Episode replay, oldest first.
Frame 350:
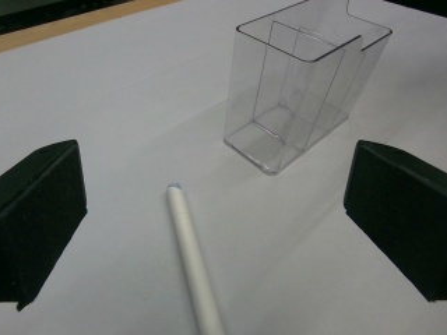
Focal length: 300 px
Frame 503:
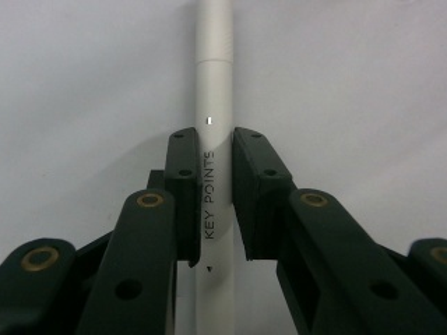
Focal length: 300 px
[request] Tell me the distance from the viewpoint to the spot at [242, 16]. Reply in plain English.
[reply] Depth: 4.8 inches.
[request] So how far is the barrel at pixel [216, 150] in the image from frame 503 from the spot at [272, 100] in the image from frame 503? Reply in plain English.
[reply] It's about 1.5 inches.
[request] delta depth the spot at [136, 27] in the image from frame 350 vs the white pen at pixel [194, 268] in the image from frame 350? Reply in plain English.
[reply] 9.7 inches behind.
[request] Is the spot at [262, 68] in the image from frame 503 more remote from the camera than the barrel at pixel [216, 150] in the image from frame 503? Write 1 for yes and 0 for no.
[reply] 1
